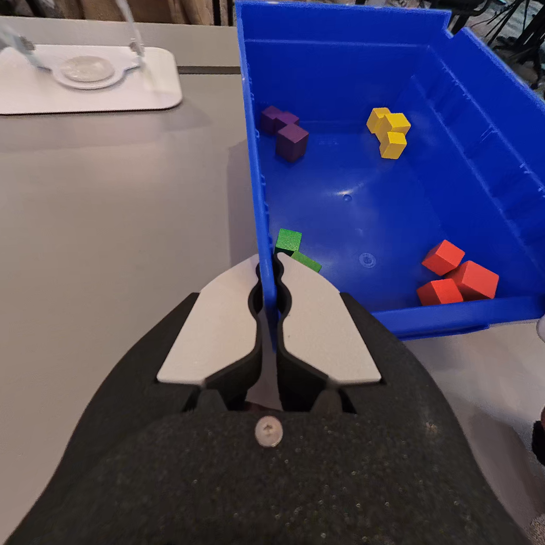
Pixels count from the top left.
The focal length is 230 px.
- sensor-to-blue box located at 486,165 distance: 195 millimeters
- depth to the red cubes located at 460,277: 186 millimeters
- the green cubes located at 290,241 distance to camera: 196 millimeters
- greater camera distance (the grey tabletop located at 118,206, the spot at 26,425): the grey tabletop located at 118,206
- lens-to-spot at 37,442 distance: 143 millimeters
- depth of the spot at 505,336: 213 millimeters
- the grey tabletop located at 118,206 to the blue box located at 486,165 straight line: 340 millimeters
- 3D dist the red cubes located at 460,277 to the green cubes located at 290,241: 141 millimeters
